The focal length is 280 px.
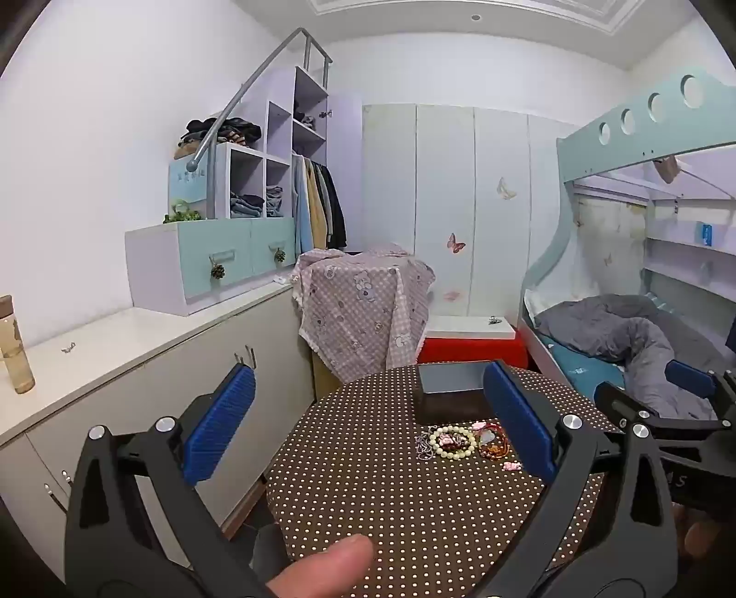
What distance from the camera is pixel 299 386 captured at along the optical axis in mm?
1281

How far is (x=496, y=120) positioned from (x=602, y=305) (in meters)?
1.38

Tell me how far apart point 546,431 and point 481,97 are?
6.935ft

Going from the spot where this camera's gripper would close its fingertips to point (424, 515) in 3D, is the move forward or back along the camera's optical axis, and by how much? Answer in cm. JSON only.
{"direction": "forward", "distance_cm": 11.3}

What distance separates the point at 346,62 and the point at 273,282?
1.75 meters

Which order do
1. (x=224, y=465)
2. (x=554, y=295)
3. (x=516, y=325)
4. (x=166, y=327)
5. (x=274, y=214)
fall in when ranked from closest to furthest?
(x=166, y=327) < (x=224, y=465) < (x=274, y=214) < (x=554, y=295) < (x=516, y=325)

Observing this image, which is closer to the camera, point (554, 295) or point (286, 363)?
point (286, 363)

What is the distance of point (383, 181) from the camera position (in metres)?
1.81

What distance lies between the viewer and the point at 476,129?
1.60 meters

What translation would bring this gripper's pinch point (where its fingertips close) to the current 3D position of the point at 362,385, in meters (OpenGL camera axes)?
(-0.014, -0.168, -0.418)

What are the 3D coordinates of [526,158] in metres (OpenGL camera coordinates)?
(1.045, 0.844, -1.559)

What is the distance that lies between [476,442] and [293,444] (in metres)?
0.28

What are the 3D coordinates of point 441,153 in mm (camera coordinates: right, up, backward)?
(471, 863, -1691)

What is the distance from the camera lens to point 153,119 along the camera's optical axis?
0.79 m

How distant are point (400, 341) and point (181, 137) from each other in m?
1.37

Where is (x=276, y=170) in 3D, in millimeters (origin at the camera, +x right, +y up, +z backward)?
(-481, 584, -1325)

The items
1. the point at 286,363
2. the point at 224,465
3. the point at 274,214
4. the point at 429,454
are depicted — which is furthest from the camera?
the point at 274,214

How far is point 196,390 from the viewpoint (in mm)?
646

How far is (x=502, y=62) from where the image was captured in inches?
56.06

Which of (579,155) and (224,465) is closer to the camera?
(224,465)

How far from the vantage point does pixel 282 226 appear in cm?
127.9

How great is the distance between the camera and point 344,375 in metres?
1.29

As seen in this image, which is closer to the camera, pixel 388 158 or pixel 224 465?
pixel 224 465

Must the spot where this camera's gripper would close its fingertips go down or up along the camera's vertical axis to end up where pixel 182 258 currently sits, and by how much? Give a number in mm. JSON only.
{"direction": "up", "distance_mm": 114}

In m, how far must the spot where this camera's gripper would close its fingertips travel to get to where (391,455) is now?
0.31

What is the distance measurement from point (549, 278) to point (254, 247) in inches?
70.90

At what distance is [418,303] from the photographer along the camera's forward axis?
1580 millimetres
